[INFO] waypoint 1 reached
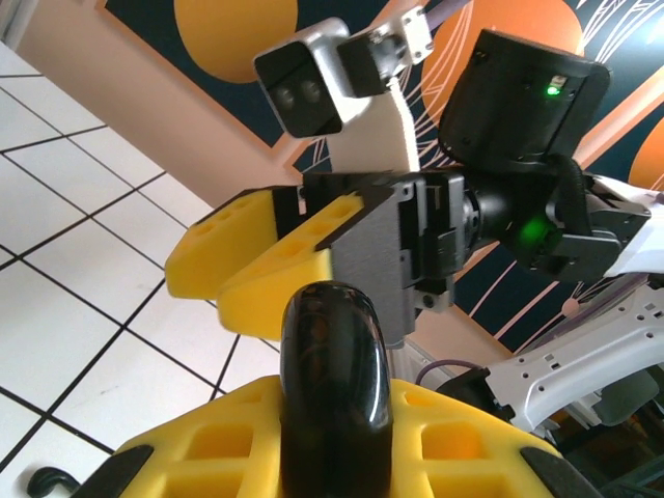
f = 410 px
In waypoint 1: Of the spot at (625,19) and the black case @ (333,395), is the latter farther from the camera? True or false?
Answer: False.
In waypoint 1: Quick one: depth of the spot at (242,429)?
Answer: Around 0.071m.
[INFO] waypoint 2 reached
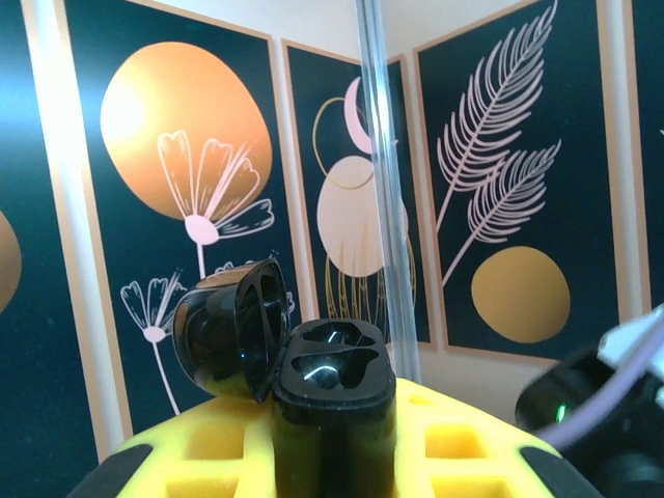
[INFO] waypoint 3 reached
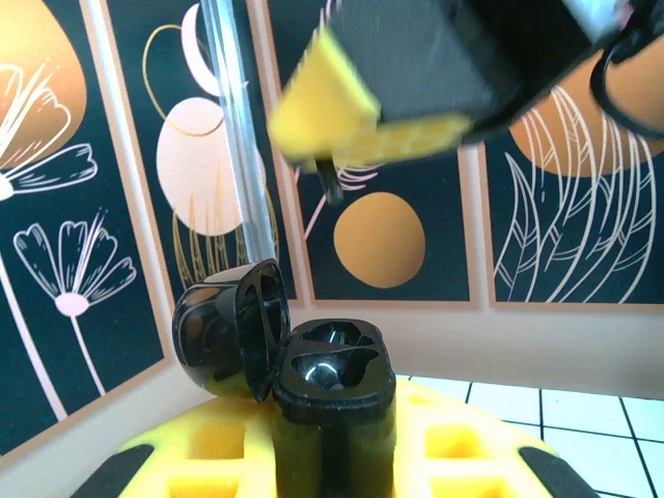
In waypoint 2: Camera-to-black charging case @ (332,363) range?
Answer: Around 0.074m.
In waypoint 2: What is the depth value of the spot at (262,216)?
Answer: Around 0.685m.
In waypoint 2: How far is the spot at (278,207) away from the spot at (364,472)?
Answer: Around 0.664m.
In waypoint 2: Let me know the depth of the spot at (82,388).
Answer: Around 0.488m.
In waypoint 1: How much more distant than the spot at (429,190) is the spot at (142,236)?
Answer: Around 0.294m.
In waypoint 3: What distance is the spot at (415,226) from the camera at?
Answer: Around 0.724m.
